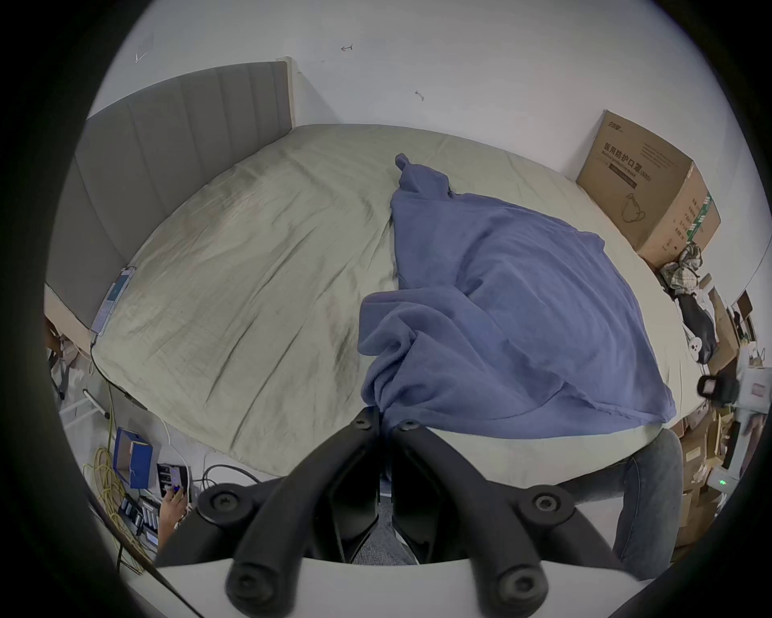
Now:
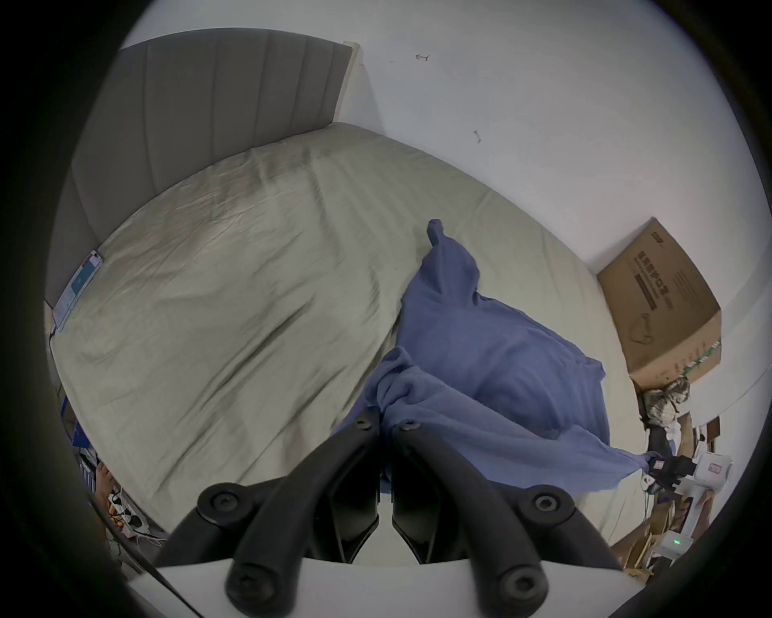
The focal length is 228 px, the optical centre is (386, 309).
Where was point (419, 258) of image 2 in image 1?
[396, 182]
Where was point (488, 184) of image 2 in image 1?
[445, 132]
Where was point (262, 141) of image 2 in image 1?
[241, 156]
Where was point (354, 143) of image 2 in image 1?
[318, 135]
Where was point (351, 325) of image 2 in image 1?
[356, 227]
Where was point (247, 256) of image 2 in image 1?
[263, 215]
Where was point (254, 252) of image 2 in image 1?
[268, 212]
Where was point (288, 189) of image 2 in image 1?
[278, 174]
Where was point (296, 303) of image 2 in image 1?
[310, 226]
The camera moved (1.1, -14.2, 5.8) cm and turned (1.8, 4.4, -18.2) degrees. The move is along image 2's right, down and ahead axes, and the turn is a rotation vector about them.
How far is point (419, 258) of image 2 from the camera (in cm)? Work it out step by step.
In image 1: (396, 182)
Lens distortion: too large to triangulate
Depth ≈ 37.4 cm
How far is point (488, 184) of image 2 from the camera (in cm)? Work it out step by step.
In image 1: (445, 132)
Lens distortion: too large to triangulate
Depth ≈ 81.7 cm
